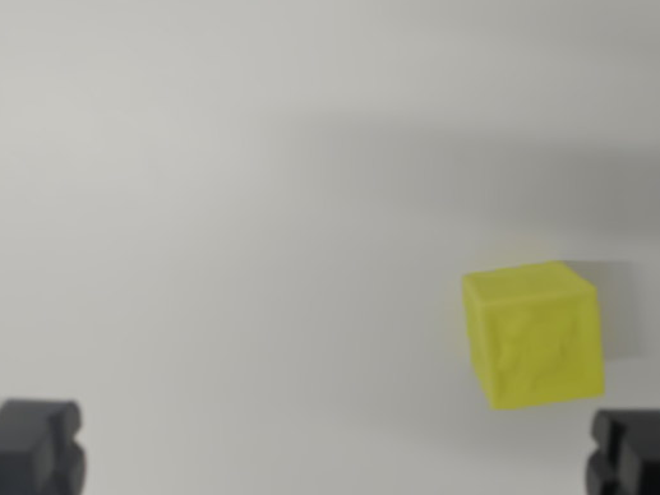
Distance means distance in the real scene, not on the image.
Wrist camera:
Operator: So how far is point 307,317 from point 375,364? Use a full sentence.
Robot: Point 375,364 lies at a distance from point 307,317 of about 4.7 cm.
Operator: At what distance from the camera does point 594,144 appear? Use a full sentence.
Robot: From where the picture was taken, point 594,144 is about 33.0 cm away.
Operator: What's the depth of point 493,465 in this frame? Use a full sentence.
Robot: The distance from the camera to point 493,465 comes out to 37.3 cm.
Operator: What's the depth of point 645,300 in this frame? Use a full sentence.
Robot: The range from the camera to point 645,300 is 34.7 cm.
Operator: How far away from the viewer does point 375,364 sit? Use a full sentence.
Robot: As far as I can tell, point 375,364 is 36.2 cm from the camera.
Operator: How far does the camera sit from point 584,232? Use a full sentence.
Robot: As far as I can tell, point 584,232 is 34.1 cm from the camera.
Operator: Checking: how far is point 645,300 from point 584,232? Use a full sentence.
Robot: A straight line from point 645,300 to point 584,232 would be 5.1 cm long.
